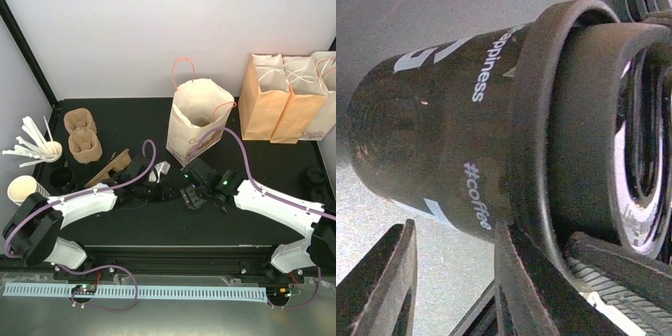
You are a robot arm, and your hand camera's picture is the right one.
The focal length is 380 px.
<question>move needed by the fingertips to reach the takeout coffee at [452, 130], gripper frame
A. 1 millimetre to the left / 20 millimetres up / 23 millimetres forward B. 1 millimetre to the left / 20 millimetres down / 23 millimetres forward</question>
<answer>A</answer>
